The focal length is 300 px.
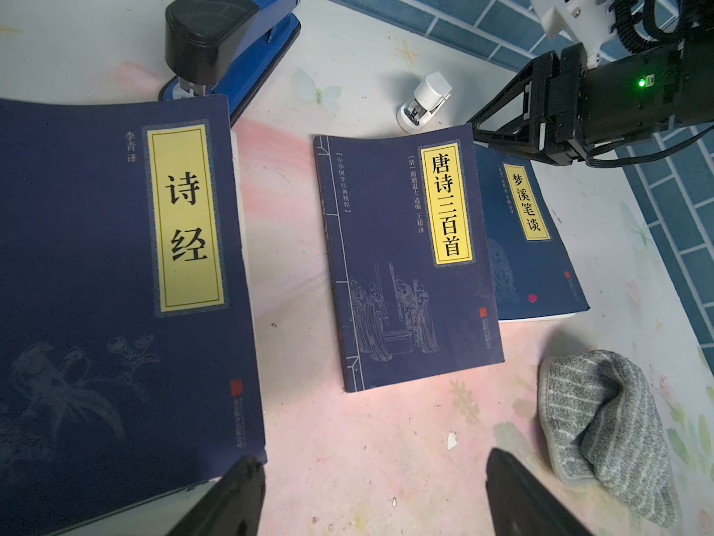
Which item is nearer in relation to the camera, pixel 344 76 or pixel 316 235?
pixel 316 235

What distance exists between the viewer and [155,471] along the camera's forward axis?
0.440 ft

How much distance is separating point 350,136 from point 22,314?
22.3 centimetres

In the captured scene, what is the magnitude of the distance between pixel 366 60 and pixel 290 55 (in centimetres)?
7.8

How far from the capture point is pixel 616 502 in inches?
10.20

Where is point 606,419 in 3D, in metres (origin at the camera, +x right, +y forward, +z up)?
(0.217, 0.239, -0.122)

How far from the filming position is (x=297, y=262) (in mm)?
206

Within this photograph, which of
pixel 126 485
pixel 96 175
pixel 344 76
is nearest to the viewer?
pixel 126 485

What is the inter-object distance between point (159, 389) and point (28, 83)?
0.173 m

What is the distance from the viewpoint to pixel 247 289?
156 mm

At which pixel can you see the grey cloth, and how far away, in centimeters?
(605,418), 24.1 centimeters

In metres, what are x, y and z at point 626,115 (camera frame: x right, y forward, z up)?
(0.190, 0.205, 0.100)

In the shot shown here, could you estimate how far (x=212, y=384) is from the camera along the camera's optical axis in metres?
0.147

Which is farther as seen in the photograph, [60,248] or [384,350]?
[384,350]

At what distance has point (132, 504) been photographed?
0.423 feet

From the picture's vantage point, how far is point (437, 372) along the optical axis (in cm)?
20.7

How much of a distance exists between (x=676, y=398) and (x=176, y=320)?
56.9 cm

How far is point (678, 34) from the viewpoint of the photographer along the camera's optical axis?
18.6 centimetres
